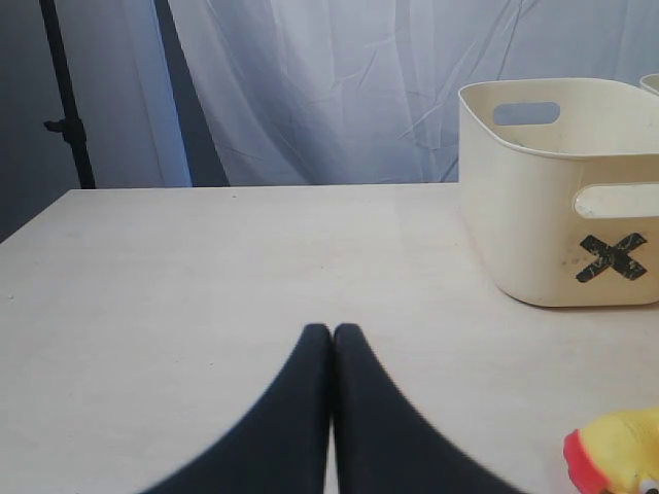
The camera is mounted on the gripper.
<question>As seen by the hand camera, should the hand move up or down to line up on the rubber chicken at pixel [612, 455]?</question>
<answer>Go down.</answer>
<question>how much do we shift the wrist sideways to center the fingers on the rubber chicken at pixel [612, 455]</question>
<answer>Probably 15.3 cm to the right.</answer>
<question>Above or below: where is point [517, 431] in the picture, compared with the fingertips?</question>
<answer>Point [517, 431] appears below the fingertips in the picture.</answer>
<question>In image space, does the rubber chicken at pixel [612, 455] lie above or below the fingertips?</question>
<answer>The rubber chicken at pixel [612, 455] appears below the fingertips in the 2D image.</answer>
